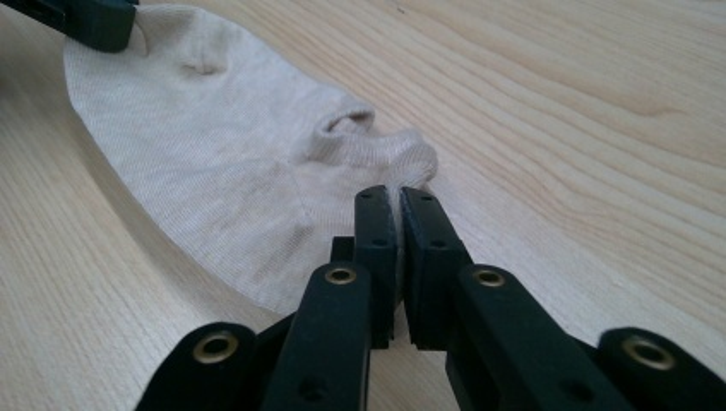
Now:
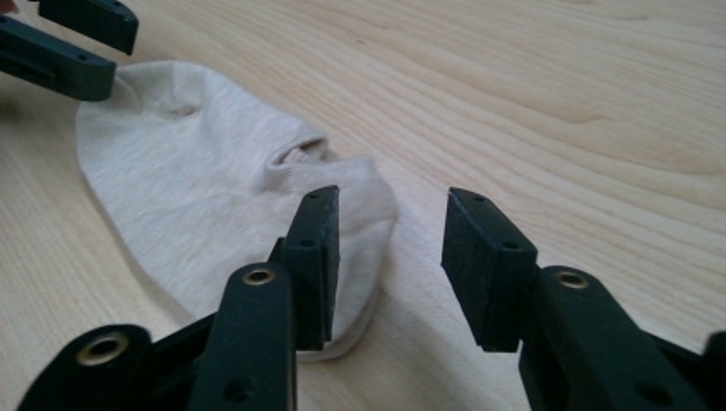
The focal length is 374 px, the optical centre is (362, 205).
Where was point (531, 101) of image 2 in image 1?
[593, 89]
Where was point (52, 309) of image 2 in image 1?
[66, 294]
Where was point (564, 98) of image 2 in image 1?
[630, 87]
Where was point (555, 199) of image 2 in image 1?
[623, 201]
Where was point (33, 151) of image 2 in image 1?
[40, 115]
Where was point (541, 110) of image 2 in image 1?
[605, 99]
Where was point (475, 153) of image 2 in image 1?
[532, 144]
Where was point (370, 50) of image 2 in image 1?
[412, 21]
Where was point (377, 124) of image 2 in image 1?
[422, 105]
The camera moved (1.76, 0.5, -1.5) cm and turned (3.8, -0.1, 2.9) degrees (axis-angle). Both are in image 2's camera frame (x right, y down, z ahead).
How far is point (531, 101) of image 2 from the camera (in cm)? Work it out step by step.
Same point in image 1: (593, 89)
Lens distortion: small
Corrected for the turn = (593, 89) rotated by (-3.8, 0.1, -2.9) degrees = (584, 104)
Shift in x = 584 - 531 = 53 px
Pixels from centre = 584 - 362 = 222 px
Depth = (focal length * move right - pixels from centre * move ahead) / shift = (374 * 1.76 - 222 * (-1.5)) / 53 = (658.24 - (-333)) / 53 = 991.24 / 53 = 18.7 cm
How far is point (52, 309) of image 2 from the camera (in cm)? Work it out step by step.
Same point in image 1: (66, 294)
Lens distortion: small
Corrected for the turn = (66, 294) rotated by (-3.8, 0.1, -2.9) degrees = (67, 336)
Shift in y = 336 - 309 = 27 px
Pixels from centre = 336 - 205 = 131 px
Depth = (focal length * move down - pixels from centre * move ahead) / shift = (374 * 0.5 - 131 * (-1.5)) / 27 = (187 - (-196.5)) / 27 = 383.5 / 27 = 14.2 cm
